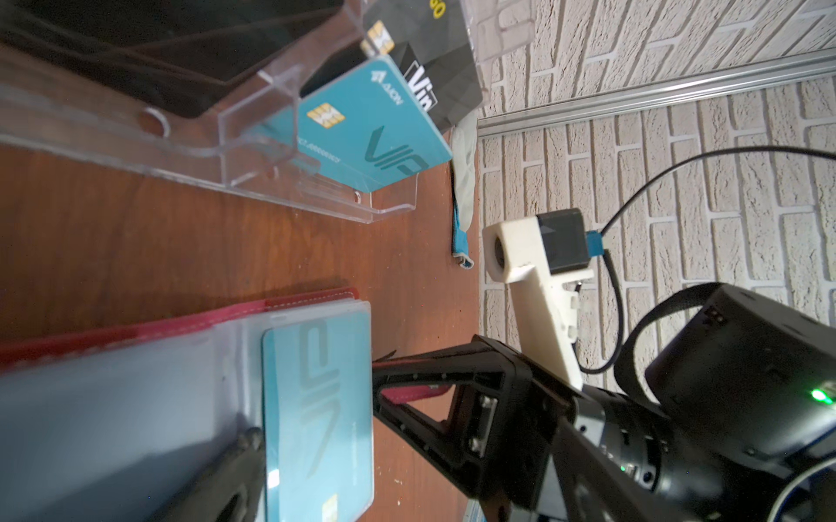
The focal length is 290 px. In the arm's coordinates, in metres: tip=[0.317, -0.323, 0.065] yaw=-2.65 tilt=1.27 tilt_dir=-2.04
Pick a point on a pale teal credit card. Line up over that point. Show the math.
Pale teal credit card: pixel (317, 407)
Going straight down, the gripper lands at: (302, 424)
Gap right in the image: about 0.008 m
Gap up in the image: about 0.004 m
Image right, in the arm's axes = (cos(yaw), sin(yaw)) = (cos(-2.65), sin(-2.65)) = (-0.882, -0.472)
Image up, in the arm's axes = (-sin(yaw), cos(yaw)) = (0.472, -0.882)
Move = gap right * image right + gap up * image up = 0.008 * (-0.882, -0.472) + 0.004 * (0.472, -0.882) = (-0.005, -0.007) m
Target = tip + move = (0.317, -0.323) + (-0.005, -0.007) = (0.312, -0.330) m
Length of the move = sqrt((-0.005)^2 + (-0.007)^2) = 0.009 m
Lined up to begin with (within 0.02 m)? 0.009 < 0.02, so yes
